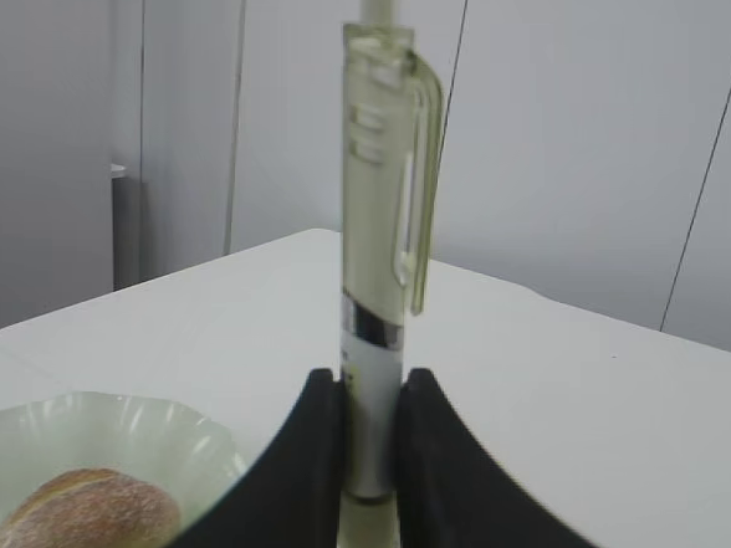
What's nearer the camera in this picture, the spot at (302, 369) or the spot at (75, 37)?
spot at (302, 369)
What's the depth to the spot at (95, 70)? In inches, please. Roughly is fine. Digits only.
46
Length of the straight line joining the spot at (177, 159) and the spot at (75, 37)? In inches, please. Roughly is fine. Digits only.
13
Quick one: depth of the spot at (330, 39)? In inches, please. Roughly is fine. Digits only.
41
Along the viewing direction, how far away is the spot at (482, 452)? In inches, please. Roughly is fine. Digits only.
3
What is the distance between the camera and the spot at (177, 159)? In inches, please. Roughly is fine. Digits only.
54
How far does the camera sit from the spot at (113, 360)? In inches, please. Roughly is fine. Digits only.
25
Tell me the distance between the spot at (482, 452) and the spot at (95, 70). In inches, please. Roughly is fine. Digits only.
51
